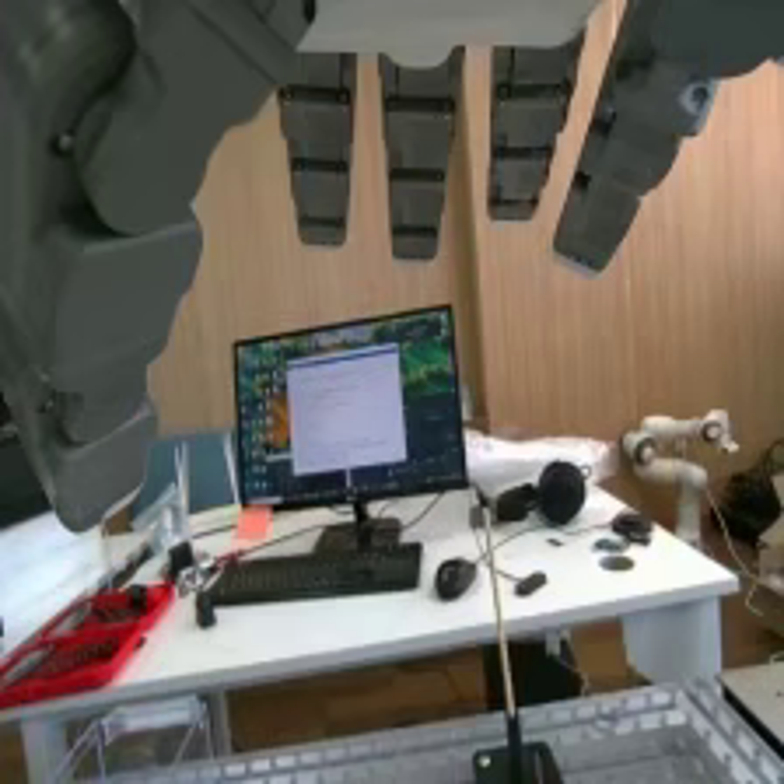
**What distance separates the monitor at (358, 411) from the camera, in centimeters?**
111 centimeters

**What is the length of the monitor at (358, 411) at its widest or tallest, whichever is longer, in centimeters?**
52 centimeters

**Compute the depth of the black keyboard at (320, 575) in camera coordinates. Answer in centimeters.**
95 centimeters

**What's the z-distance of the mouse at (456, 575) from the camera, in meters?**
0.84 meters

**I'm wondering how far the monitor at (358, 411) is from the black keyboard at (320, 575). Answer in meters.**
0.30 meters

